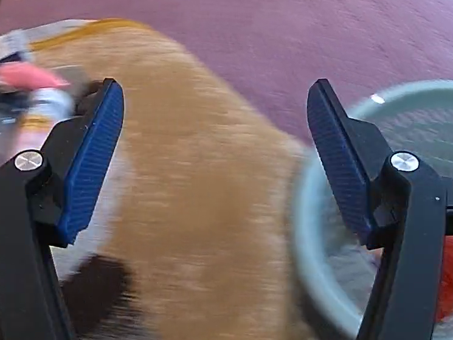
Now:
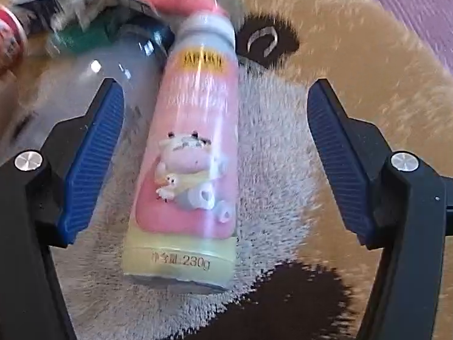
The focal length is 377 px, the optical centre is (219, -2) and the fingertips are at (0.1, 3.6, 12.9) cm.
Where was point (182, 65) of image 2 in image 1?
[26, 128]
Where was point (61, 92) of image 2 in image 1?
out of view
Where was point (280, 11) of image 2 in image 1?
[113, 75]
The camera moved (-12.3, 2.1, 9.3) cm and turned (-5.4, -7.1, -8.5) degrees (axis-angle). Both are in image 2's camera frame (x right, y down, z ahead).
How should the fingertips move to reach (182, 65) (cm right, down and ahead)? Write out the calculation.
Match in image 1: (26, 128)
Lens distortion: too large to triangulate
Depth: about 21.4 cm
Right of the camera = (x - centre x) * depth / focal length = (182 - 219) * 21.4 / 377 = -2.1 cm
Down from the camera = (y - centre y) * depth / focal length = (65 - (-2)) * 21.4 / 377 = 3.8 cm
From the fingertips = (right, down, depth) - fingertips = (-2.1, 3.8, 21.4) - (0.1, 3.6, 12.9) = (-2.2, 0.2, 8.5) cm
Between the fingers? no
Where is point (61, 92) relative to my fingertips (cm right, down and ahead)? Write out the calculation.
Match in image 1: out of view, so can't triangulate
Depth: about 19.8 cm
Right of the camera: about -9.1 cm
Down from the camera: about 5.4 cm
From the fingertips = (right, down, depth) - fingertips = (-9.1, 5.4, 19.8) - (0.1, 3.6, 12.9) = (-9.2, 1.8, 6.9) cm
Between the fingers? no
